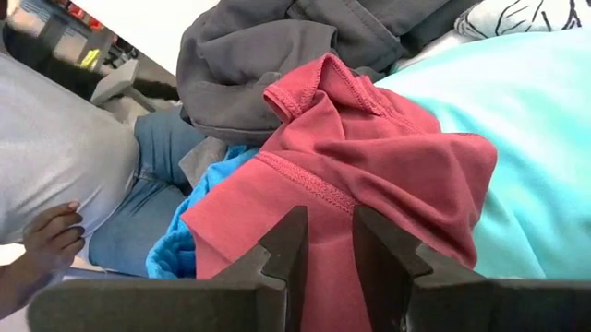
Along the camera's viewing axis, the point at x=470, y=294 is 4.2 centimetres out.
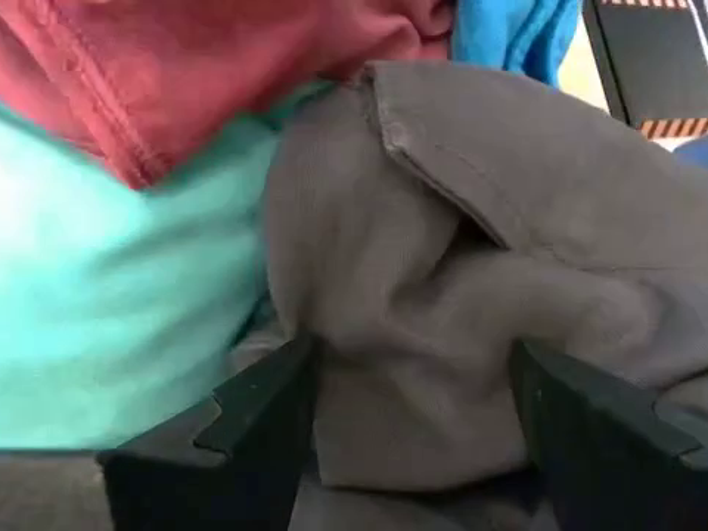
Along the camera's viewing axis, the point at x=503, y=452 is 9.5 centimetres out.
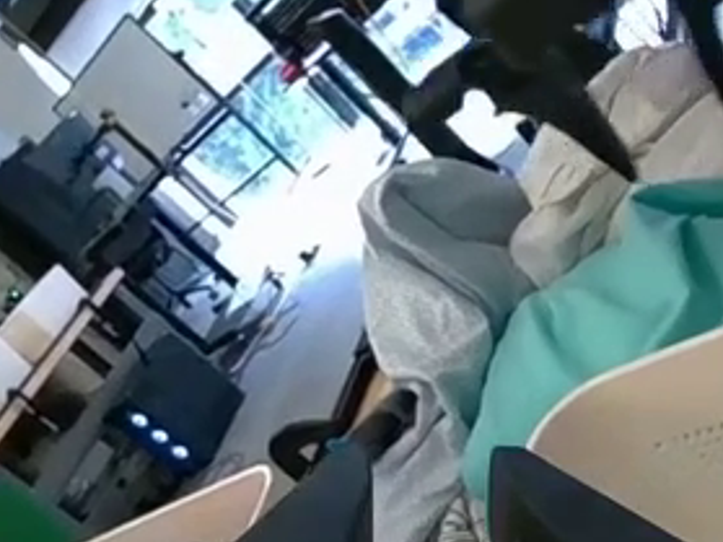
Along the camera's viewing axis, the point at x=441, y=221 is 54.9 centimetres out.
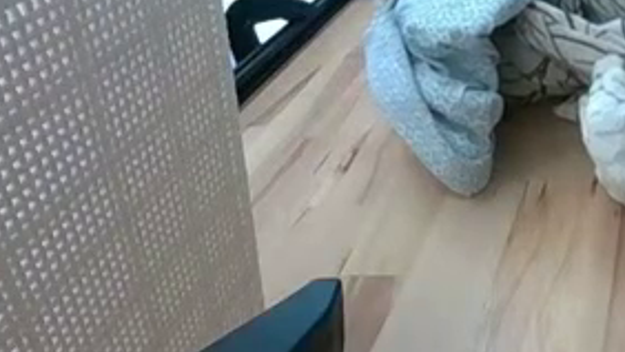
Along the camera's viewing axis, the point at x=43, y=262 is 19.4 centimetres out.
